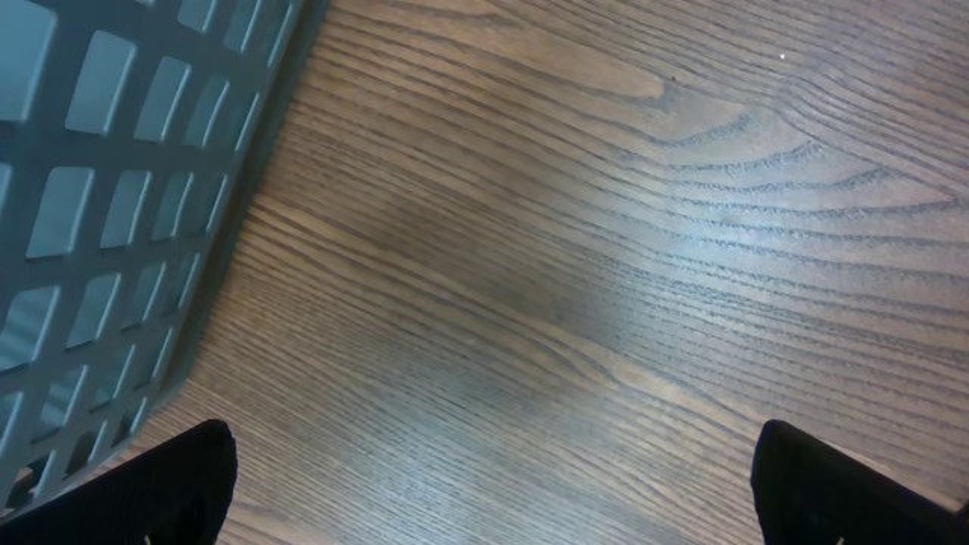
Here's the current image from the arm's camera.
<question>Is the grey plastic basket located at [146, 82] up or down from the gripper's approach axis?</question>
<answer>Up.</answer>
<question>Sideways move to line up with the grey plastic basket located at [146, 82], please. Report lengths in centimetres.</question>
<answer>9.9 centimetres to the left.</answer>
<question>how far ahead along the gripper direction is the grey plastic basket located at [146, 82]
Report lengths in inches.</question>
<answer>3.2 inches.</answer>
